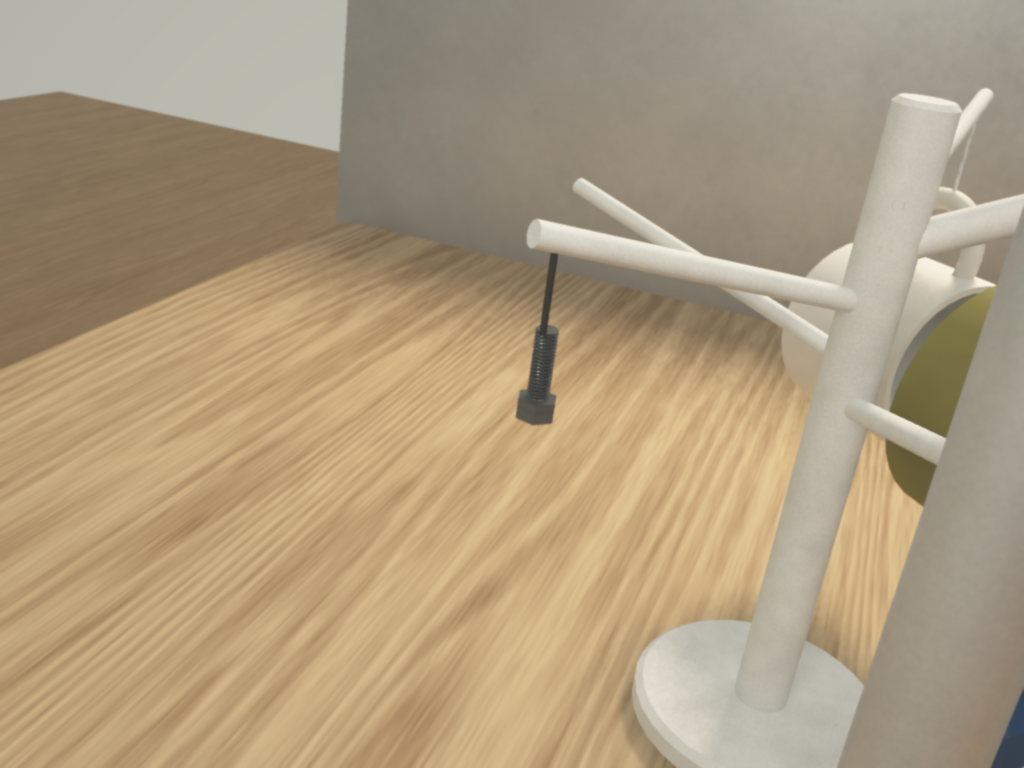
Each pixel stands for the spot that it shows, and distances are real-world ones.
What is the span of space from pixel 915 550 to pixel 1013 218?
10.32 inches

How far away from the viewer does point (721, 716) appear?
450mm

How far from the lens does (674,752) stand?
43.4cm

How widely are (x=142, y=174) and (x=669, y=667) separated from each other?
421.2 cm

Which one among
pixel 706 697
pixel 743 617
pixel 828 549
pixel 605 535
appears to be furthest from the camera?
pixel 605 535

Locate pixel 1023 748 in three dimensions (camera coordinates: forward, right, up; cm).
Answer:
(29.1, 14.2, -10.1)

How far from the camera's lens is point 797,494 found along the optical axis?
417mm

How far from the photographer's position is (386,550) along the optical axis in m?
0.556

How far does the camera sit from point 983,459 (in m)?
0.129

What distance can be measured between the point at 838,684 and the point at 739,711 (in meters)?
0.057

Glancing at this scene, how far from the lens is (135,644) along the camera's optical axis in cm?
46.6

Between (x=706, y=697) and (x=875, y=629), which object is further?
(x=875, y=629)

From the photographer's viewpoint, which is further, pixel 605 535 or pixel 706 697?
pixel 605 535

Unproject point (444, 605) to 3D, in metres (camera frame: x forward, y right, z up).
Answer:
(0.519, -0.033, -0.109)

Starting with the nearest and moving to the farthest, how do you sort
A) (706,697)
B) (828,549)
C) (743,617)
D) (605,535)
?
1. (828,549)
2. (706,697)
3. (743,617)
4. (605,535)

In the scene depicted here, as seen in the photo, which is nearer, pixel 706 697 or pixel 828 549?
pixel 828 549

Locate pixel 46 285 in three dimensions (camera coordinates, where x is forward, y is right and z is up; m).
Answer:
(3.073, -1.360, 0.288)

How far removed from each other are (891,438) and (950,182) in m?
0.591

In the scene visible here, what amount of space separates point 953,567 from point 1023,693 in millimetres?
194

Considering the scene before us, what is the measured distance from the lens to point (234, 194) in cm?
416.3

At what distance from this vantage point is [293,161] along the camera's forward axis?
4758mm

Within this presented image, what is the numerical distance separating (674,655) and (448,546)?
14.2cm

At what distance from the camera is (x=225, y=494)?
1.924 ft
